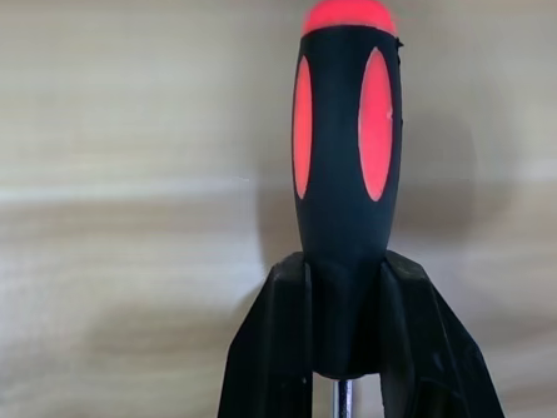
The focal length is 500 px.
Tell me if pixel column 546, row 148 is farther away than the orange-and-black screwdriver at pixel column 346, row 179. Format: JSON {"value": true}
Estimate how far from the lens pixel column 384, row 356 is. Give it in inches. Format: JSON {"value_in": 4.1}
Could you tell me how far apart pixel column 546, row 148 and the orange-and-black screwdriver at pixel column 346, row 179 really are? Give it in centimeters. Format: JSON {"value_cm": 10.2}
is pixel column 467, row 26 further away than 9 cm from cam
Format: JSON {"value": true}
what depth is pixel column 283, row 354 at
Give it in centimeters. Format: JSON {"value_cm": 8.4}
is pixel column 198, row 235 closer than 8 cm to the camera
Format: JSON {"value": false}
